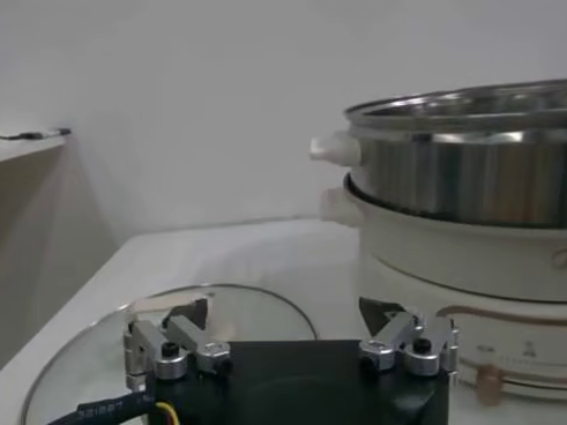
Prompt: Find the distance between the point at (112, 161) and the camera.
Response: 70.3 cm.

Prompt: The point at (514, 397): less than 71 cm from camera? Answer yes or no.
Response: Yes.

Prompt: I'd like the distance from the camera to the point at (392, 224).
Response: 31.3 cm.

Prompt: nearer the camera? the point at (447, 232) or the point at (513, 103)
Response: The point at (447, 232).

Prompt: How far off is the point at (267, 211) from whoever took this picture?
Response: 74.1 cm.

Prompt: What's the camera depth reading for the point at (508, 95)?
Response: 45.6 cm.

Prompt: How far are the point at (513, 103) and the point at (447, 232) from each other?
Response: 27.1 cm.

